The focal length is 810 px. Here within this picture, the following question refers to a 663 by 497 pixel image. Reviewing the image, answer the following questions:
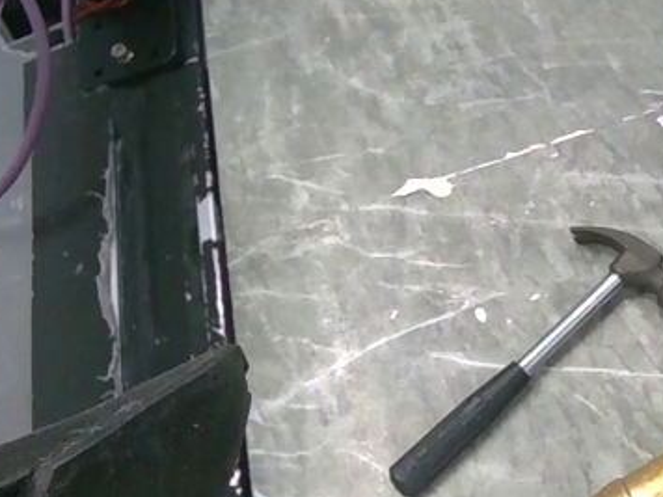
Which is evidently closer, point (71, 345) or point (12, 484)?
point (12, 484)

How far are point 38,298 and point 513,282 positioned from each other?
28.2 cm

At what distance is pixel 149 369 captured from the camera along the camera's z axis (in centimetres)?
47.0

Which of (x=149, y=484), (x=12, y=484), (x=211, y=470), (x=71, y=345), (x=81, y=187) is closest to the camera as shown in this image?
(x=12, y=484)

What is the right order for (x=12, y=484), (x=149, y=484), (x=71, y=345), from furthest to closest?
(x=71, y=345), (x=149, y=484), (x=12, y=484)

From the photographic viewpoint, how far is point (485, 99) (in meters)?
0.46

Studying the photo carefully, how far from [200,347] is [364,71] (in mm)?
188

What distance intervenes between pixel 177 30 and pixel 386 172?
190mm

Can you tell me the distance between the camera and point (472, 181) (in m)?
0.44

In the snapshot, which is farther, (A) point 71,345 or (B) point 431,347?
(A) point 71,345

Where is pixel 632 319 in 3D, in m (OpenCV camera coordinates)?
(0.145, 0.034, 0.372)

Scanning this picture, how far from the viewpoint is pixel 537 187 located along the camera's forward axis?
0.42 m

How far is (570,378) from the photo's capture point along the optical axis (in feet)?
1.23

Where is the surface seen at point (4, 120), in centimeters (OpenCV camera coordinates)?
(-21.0, -8.5, 59.6)

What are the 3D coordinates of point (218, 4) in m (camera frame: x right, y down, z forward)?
(-0.071, -0.162, 0.571)

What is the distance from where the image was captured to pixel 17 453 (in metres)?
0.11

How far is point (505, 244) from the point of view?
0.42 metres

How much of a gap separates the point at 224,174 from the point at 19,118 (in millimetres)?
167

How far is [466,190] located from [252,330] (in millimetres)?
139

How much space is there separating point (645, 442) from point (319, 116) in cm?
27.0

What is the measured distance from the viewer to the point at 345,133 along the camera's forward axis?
48.6cm

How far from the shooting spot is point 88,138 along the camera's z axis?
1.826 feet
